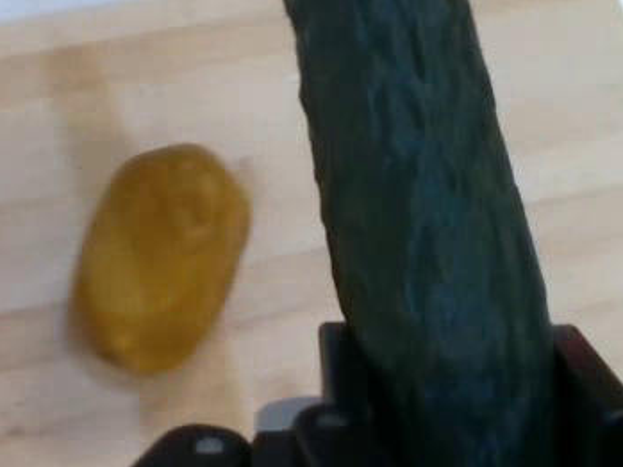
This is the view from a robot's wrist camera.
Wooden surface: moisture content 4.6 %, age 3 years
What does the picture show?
A robot gripper's black jaws are around a dark green cucumber above a pale wooden surface, with a blurry yellow-brown object lying to the left.
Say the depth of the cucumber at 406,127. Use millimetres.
Maybe 157 mm.
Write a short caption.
A cucumber in a gripper over a light wood surface.
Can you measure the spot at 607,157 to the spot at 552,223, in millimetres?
I'd say 41 mm.
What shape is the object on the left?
A rounded oblong
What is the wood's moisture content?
The wood's moisture content is 4.6 %.
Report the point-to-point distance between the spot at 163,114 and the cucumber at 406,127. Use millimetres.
Around 325 mm, point to point.
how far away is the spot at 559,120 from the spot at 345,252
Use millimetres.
336 mm
